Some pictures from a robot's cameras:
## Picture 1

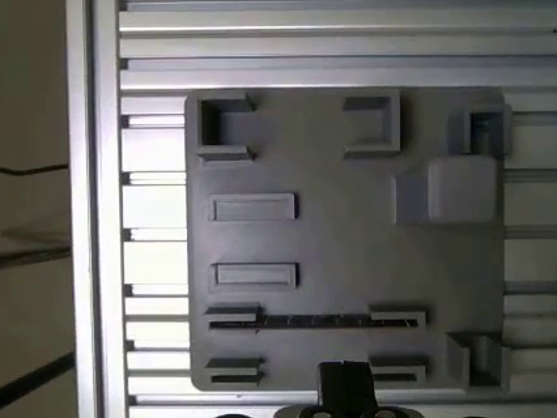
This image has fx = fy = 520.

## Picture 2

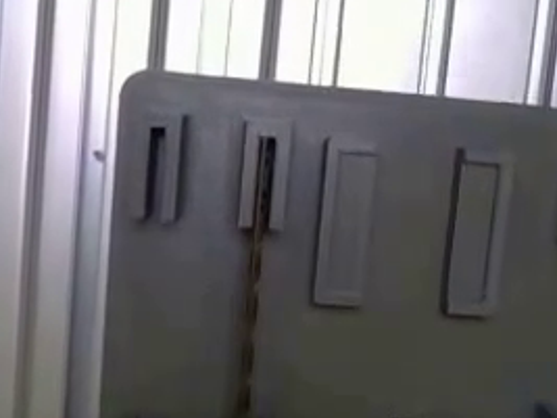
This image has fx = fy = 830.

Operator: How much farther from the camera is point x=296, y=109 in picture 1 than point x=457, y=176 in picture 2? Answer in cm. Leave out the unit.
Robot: 6.6
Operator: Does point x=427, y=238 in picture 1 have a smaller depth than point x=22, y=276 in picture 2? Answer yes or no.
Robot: no
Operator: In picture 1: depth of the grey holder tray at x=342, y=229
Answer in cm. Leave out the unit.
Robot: 35.1
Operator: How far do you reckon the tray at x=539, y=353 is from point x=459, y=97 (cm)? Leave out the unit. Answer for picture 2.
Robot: 9.8
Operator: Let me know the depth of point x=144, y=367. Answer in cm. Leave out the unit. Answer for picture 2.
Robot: 29.3
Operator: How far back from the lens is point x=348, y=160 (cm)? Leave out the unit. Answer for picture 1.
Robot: 35.2
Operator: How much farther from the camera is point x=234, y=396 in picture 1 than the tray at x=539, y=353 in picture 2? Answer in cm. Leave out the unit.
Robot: 5.9
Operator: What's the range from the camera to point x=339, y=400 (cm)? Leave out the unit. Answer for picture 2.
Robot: 29.9
